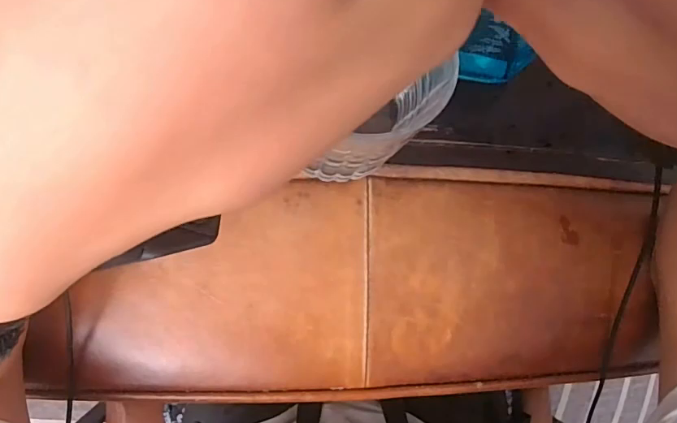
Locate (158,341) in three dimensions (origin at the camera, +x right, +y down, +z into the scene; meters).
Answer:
(-0.103, 0.073, 0.266)

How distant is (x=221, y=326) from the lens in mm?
269

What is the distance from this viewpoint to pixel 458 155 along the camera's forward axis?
293 mm

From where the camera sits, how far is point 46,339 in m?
0.255

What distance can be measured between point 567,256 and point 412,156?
4.69 inches

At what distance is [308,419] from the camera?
465 mm

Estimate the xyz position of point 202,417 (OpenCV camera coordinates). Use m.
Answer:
(-0.146, 0.223, 0.496)

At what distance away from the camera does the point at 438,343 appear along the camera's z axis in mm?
284

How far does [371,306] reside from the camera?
0.279m

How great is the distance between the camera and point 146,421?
518mm

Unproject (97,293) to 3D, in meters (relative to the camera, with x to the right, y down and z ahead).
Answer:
(-0.139, 0.044, 0.262)

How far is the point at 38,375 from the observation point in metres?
0.250

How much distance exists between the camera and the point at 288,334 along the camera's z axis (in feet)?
0.895

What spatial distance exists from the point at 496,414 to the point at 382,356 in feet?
1.148
